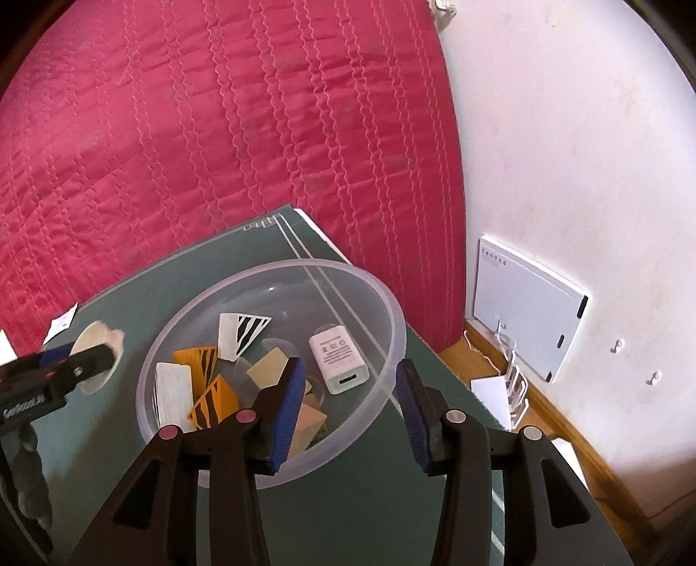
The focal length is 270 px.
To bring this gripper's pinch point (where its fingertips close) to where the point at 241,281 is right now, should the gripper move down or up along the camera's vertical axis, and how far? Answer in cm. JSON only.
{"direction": "up", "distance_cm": 5.1}

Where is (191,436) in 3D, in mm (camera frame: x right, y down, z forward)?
(-50, 45, 66)

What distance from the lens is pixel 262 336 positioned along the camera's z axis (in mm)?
238

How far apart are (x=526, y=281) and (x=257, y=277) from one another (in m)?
0.70

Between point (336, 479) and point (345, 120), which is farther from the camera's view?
point (345, 120)

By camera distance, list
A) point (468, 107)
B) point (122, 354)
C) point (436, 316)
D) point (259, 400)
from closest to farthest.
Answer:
1. point (259, 400)
2. point (122, 354)
3. point (468, 107)
4. point (436, 316)

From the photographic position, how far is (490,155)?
23.05 inches

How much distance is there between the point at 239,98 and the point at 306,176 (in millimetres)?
241

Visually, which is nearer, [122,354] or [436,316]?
[122,354]

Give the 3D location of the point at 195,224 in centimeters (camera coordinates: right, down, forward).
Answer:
(-34.0, -15.8, 51.5)

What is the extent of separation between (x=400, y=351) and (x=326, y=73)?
0.60 metres

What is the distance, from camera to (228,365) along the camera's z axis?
21.2cm

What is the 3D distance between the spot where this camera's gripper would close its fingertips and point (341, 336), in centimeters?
6.4

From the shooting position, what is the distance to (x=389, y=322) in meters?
0.19

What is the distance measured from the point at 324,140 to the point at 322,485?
0.61m

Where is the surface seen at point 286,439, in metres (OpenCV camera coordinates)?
(-0.020, 0.047, 0.078)

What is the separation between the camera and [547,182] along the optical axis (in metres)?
0.46

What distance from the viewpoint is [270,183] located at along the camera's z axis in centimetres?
53.8

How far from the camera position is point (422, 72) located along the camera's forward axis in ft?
1.63

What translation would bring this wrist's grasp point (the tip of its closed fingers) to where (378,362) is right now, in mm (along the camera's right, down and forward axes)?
(21, 14, 67)

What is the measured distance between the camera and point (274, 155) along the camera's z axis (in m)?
0.51

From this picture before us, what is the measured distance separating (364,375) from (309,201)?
497 mm

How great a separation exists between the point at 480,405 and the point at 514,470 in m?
0.10

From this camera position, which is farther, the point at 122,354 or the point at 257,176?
the point at 257,176

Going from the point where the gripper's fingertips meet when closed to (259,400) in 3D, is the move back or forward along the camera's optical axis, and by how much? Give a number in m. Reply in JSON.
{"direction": "back", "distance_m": 0.044}

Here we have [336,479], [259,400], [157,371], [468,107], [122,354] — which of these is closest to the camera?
[259,400]

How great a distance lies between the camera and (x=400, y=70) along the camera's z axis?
482 millimetres
